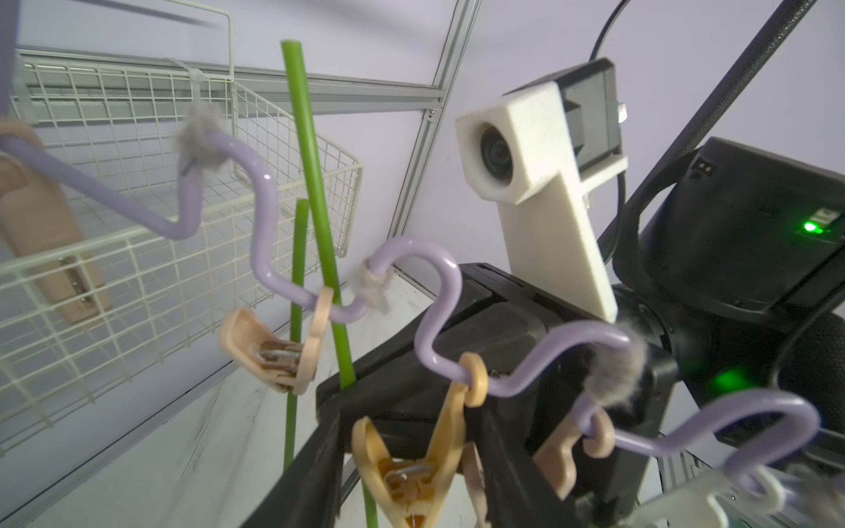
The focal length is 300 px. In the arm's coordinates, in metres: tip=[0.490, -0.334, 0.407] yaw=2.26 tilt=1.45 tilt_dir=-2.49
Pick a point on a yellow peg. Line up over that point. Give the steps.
Yellow peg: at (411, 479)
Going straight down, the gripper lands at: (403, 450)
Error right in the image: about 0.002 m
Error up in the image: about -0.010 m
Image right, in the arm's axes = (cos(yaw), sin(yaw)) = (cos(2.26), sin(2.26)) = (-0.636, 0.772)
Image up, in the arm's axes = (-sin(yaw), cos(yaw)) = (-0.772, -0.636)
Move = error right * image right + error up * image up = 0.002 * (-0.636, 0.772) + (-0.010) * (-0.772, -0.636) = (0.006, 0.008) m
New position = tip + move = (0.490, -0.334) + (0.006, 0.008) = (0.496, -0.326) m
Distance to move = sqrt(0.006^2 + 0.008^2) = 0.010 m
Lined up before moving (within 0.02 m)? 0.010 < 0.02, so yes
